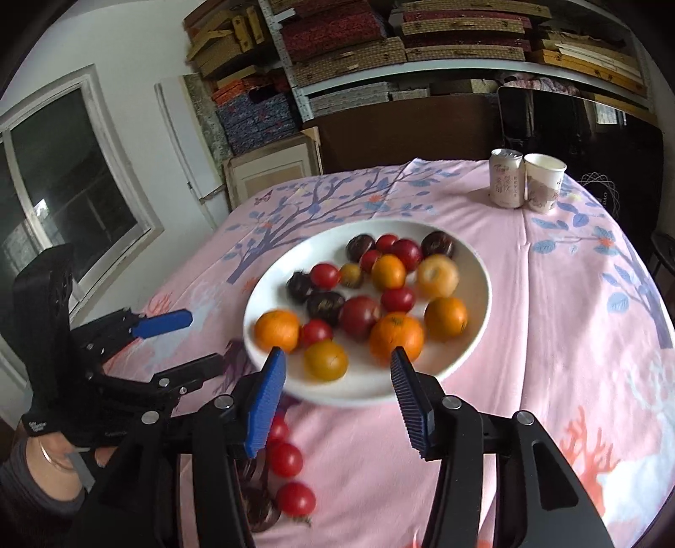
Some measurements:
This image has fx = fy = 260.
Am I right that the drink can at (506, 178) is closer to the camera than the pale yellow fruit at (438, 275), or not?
No.
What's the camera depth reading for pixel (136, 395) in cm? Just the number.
10.7
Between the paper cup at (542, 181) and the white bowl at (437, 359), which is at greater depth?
paper cup
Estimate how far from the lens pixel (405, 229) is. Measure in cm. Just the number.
32.7
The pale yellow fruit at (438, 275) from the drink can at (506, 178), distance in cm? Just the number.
24.4
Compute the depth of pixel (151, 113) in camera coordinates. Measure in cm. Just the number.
90.3
